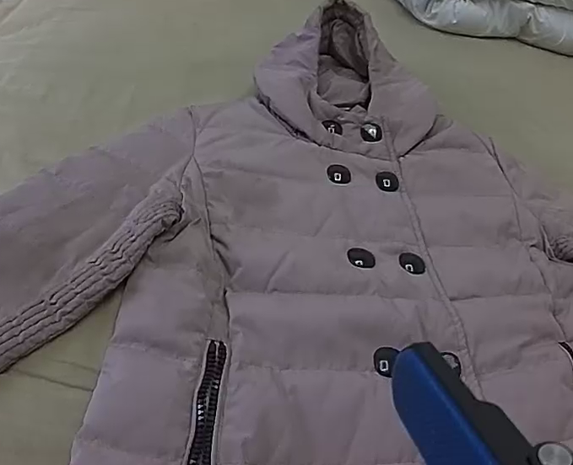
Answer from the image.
Input: Depth comparison between point (x=370, y=392) and point (x=457, y=245): which is farther?
Output: In terms of distance to the camera, between point (x=370, y=392) and point (x=457, y=245) the larger belongs to point (x=457, y=245).
Input: Estimate the distance between the camera and point (x=417, y=141). Give it in m.
Output: The distance between the camera and point (x=417, y=141) comes out to 0.606 m.
Input: Would you say point (x=26, y=54) is behind point (x=132, y=323), depth-wise, from the camera's view? Return a boolean.
Output: true
Input: How far is point (x=138, y=380) from me, looking through this camera, in m?
Output: In camera coordinates, point (x=138, y=380) has a depth of 0.333 m.
Input: How far is point (x=267, y=386) from where the picture was taken, in m?
Output: In camera coordinates, point (x=267, y=386) has a depth of 0.345 m.
Input: How much is the distance from point (x=132, y=323) to point (x=417, y=141), in m?
Output: The distance separating point (x=132, y=323) and point (x=417, y=141) is roughly 0.402 m.
Input: Between point (x=26, y=54) and point (x=138, y=380), how far is it, in m?
Output: Taking depth into account, point (x=138, y=380) and point (x=26, y=54) are 0.604 m apart.
